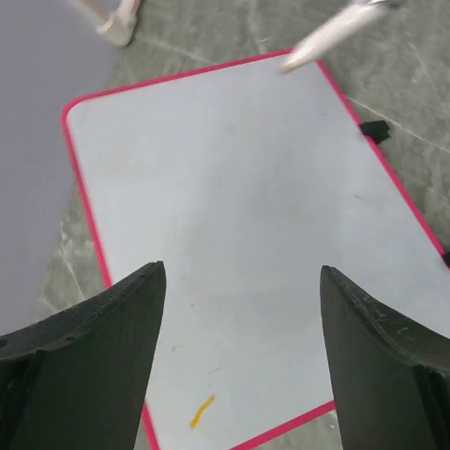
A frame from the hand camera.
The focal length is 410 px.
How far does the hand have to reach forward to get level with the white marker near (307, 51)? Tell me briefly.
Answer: 52 mm from the fingertips.
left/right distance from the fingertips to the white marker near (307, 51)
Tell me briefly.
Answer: Roughly 22 mm to the right.
